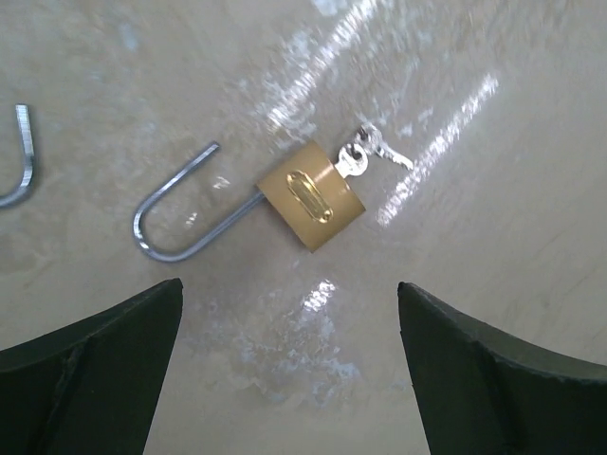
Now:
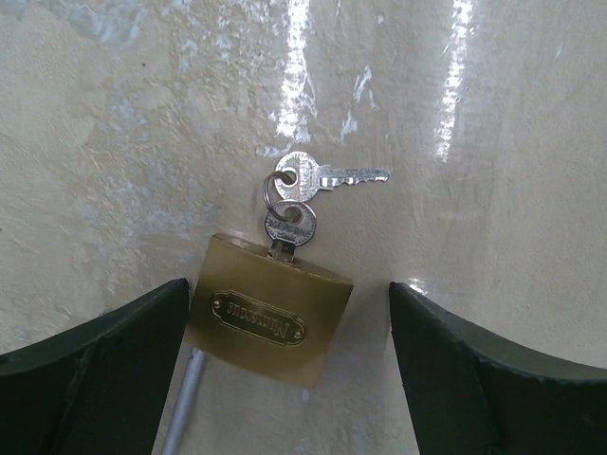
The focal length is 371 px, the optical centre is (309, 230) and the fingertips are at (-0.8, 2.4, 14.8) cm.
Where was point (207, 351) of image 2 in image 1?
[267, 196]
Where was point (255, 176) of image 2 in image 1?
[347, 125]
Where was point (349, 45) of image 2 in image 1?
[430, 90]
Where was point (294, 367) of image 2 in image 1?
[311, 234]
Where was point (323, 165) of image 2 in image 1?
[384, 141]
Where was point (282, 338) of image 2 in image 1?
[315, 214]
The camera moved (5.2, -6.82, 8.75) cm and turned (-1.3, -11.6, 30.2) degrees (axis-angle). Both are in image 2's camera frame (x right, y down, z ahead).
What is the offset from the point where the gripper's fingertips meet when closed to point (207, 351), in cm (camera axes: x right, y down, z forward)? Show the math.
In image 1: (267, 196)
Lens distortion: small
With the camera's turn undone = (267, 196) rotated by (1.3, 11.6, -30.2) degrees = (325, 194)
Disparity in y = 194 - 351 = -157 px
Pixels from centre = 194 - 230 = -36 px
Depth = (focal length * move down - pixels from centre * move ahead) / disparity = (371 * (-6.82) - (-36) * 8.75) / (-157) = (-2530.22 - (-315)) / (-157) = -2215.22 / (-157) = 14.1 cm
Right of the camera = (x - centre x) * depth / focal length = (207 - 309) * 14.1 / 371 = -3.9 cm
Down from the camera = (y - centre y) * depth / focal length = (351 - 230) * 14.1 / 371 = 4.6 cm
From the fingertips = (right, down, depth) - fingertips = (-3.9, 4.6, 14.1) - (-0.8, 2.4, 14.8) = (-3.1, 2.2, -0.7) cm
Is that point where the fingertips would close? maybe
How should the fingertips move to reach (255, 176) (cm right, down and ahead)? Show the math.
In image 1: (347, 125)
Lens distortion: small
With the camera's turn undone = (347, 125) rotated by (1.3, 11.6, -30.2) degrees = (359, 89)
Disparity in x = 359 - 255 = 104 px
Pixels from centre = 359 - 309 = 50 px
Depth = (focal length * move right - pixels from centre * move ahead) / disparity = (371 * 5.2 - 50 * 8.75) / 104 = (1929.2 - 437.5) / 104 = 1491.7 / 104 = 14.3 cm
Right of the camera = (x - centre x) * depth / focal length = (255 - 309) * 14.3 / 371 = -2.1 cm
Down from the camera = (y - centre y) * depth / focal length = (176 - 230) * 14.3 / 371 = -2.1 cm
From the fingertips = (right, down, depth) - fingertips = (-2.1, -2.1, 14.3) - (-0.8, 2.4, 14.8) = (-1.3, -4.5, -0.5) cm
Is that point where the fingertips would close? no
